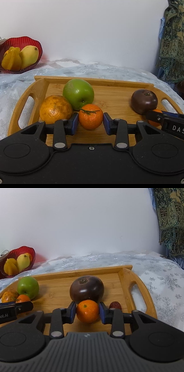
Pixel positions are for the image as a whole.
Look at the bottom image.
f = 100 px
distance from camera to the small wrinkled red date seen at (115,305)? Answer in a sentence. The small wrinkled red date seen at (115,305) appears at a camera distance of 17.2 centimetres.
Under 14 centimetres from the camera, the dark purple fruit seen at (87,289)? Reply YES or NO. NO
How much farther from the viewer is point (163,313) than the smooth mandarin seen at (87,310)? Answer in a sentence. The difference in camera distance, point (163,313) minus the smooth mandarin seen at (87,310), is 3.0 centimetres.
For this image, determine the depth of point (106,221). Answer in a sentence. The image puts point (106,221) at a depth of 49.5 centimetres.
How much distance lies between point (106,221) and the dark purple fruit seen at (87,289), point to point? Answer in a sentence. The actual distance between point (106,221) and the dark purple fruit seen at (87,289) is close to 45.9 centimetres.
Find the depth of point (75,194). Answer in a sentence. The range from the camera to point (75,194) is 41.3 centimetres.
